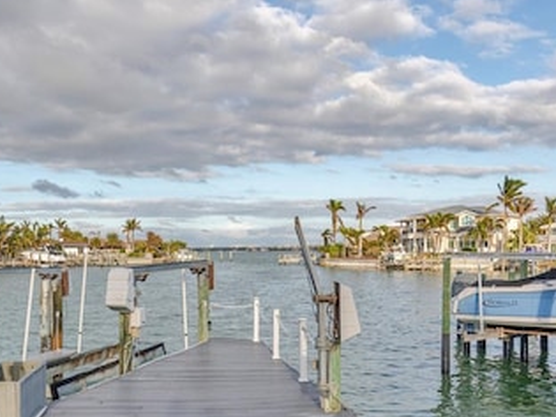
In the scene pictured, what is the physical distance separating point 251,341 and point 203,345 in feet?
4.17

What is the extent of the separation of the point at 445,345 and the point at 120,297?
30.9ft

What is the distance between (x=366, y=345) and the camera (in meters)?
22.4

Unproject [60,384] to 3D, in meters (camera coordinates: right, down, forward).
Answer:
(-3.80, 3.08, 11.54)

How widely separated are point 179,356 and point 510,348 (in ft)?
36.5

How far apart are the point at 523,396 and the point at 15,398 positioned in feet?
39.8

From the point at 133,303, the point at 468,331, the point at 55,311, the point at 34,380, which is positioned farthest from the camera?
the point at 468,331

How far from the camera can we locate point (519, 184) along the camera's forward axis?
3056 inches

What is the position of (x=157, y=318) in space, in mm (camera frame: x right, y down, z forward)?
(-5762, 5307, 32300)

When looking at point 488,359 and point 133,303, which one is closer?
point 133,303

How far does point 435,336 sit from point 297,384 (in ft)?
53.0

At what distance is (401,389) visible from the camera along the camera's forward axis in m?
15.6

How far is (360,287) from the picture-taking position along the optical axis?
5909 centimetres

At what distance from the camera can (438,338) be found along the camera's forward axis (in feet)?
79.7

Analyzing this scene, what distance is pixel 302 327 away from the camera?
10.3 meters

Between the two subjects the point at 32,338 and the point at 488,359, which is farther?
the point at 32,338

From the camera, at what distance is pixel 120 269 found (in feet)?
35.1

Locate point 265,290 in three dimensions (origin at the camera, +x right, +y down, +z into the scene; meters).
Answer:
(-1.04, 6.56, 54.40)

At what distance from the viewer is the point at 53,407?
7.87 meters

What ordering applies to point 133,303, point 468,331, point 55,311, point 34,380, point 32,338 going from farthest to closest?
point 32,338 → point 468,331 → point 55,311 → point 133,303 → point 34,380

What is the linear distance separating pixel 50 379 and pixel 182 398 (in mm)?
3774

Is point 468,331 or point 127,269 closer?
point 127,269

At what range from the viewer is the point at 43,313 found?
566 inches
